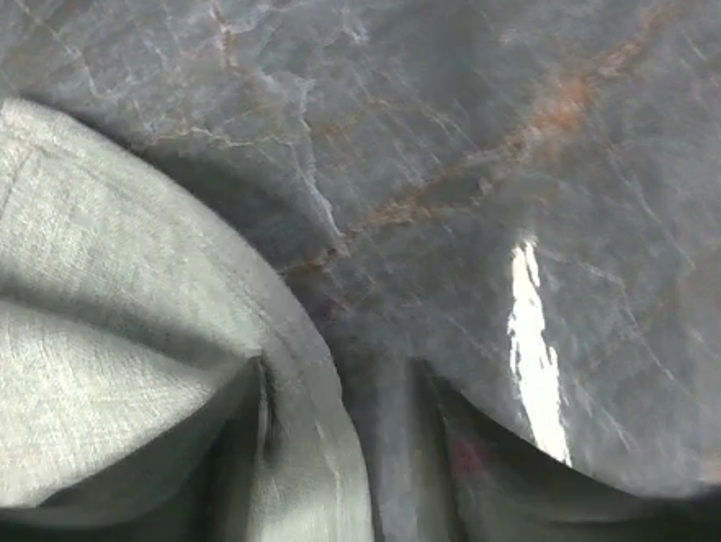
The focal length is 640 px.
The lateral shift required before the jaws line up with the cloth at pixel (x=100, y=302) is 6.4 centimetres left.
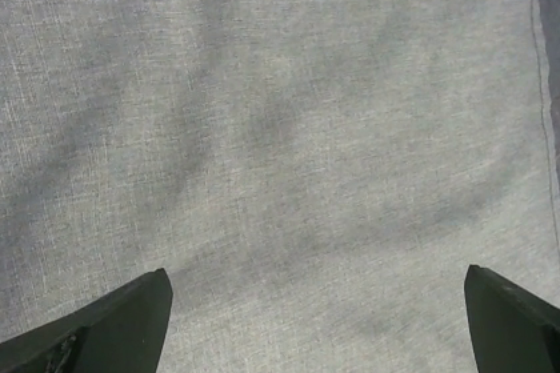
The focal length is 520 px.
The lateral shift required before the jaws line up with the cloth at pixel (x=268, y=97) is 2.5 centimetres left.
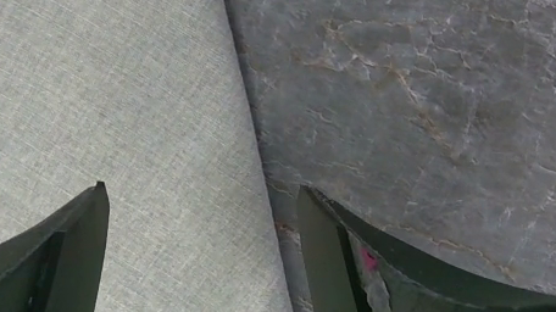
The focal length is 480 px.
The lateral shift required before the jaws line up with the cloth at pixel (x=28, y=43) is 8.3 centimetres left.
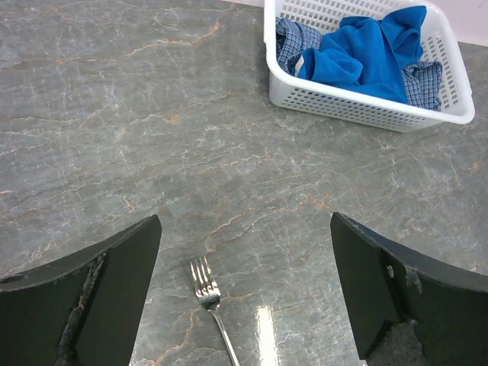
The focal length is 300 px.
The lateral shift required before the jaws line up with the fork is 4.8 centimetres left.
